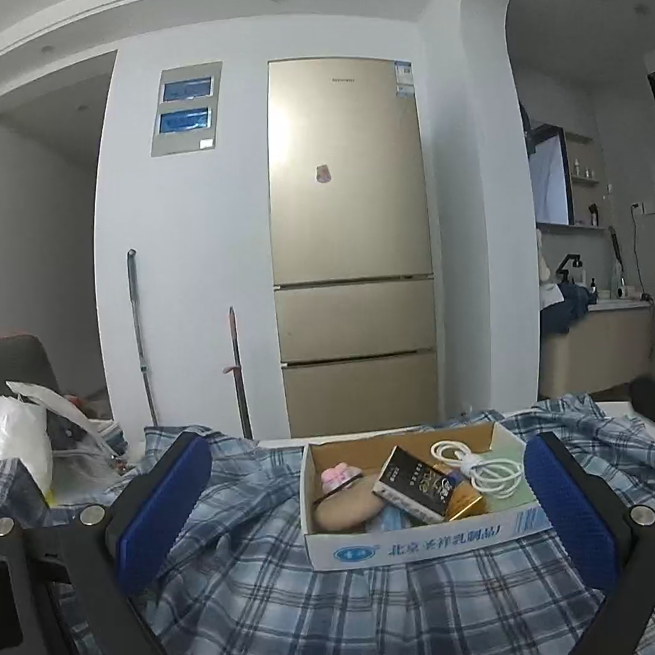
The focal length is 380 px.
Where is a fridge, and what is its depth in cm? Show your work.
Pixel: (350, 231)
Edge pixels: (271, 250), (429, 238)
Size in pixels = √((429 - 271)² + (250 - 238)²) = 158 px
Actual size ≈ 51.0 cm
Depth = focal length × actual size / size in pixels = 380 × 51.0 / 158 = 122.7 cm
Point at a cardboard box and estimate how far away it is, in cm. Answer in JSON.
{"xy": [330, 551], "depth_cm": 24.6}
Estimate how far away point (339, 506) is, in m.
0.295
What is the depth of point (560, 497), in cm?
8.7
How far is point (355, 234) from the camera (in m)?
1.166
